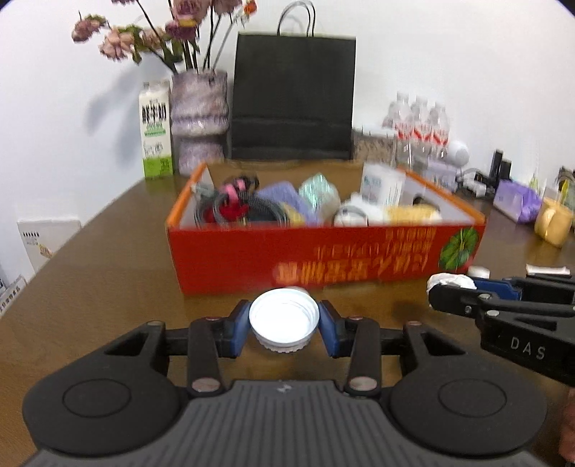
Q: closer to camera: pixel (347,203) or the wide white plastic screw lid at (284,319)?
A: wide white plastic screw lid at (284,319)
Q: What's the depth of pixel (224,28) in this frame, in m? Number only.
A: 0.491
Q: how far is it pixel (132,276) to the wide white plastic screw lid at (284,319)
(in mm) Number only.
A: 199
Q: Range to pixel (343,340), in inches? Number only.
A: 4.0
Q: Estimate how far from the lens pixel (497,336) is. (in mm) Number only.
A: 102
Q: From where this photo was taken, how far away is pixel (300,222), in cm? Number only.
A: 28.7
